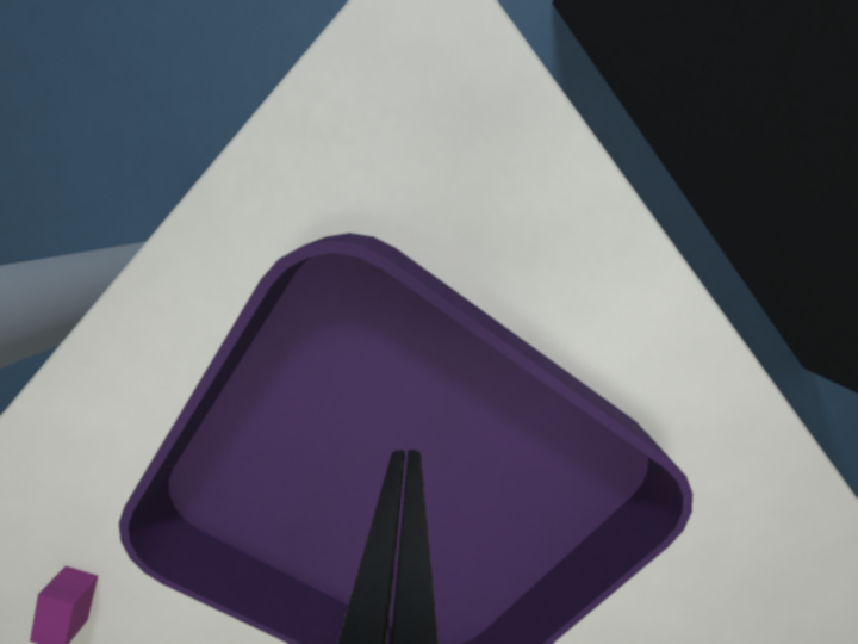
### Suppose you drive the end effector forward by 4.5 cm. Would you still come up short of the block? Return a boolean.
True

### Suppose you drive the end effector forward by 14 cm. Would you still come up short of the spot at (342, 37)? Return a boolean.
False

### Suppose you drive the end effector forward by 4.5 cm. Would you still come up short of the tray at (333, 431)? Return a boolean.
True

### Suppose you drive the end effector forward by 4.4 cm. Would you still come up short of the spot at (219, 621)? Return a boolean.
True

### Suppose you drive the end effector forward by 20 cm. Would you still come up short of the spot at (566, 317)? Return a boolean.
False

